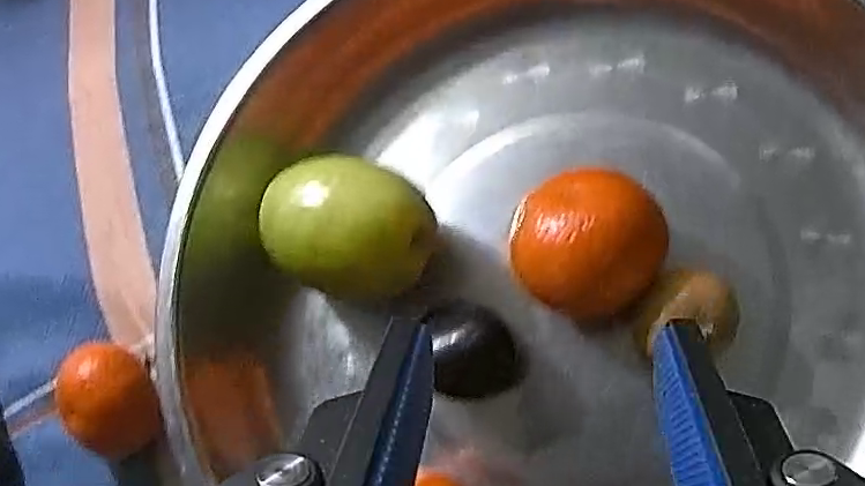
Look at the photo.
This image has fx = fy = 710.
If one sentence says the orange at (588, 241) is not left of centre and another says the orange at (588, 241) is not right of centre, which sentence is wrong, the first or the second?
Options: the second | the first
the second
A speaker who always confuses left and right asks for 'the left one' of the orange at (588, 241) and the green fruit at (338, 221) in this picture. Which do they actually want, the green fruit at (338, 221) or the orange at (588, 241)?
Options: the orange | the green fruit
the orange
